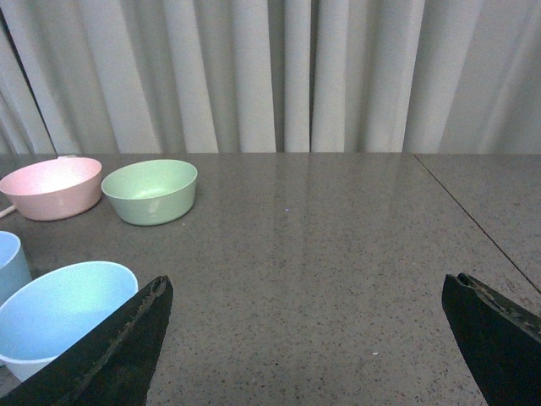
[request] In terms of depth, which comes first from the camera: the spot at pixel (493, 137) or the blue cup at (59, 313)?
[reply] blue cup at (59, 313)
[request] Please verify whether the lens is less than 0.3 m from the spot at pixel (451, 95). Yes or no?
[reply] no
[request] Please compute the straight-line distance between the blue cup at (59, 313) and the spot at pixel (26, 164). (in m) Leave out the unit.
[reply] 0.486
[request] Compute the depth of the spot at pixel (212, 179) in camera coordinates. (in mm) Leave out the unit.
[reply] 524
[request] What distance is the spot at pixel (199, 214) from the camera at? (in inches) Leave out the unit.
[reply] 17.0
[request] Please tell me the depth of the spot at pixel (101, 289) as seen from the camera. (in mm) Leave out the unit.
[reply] 233
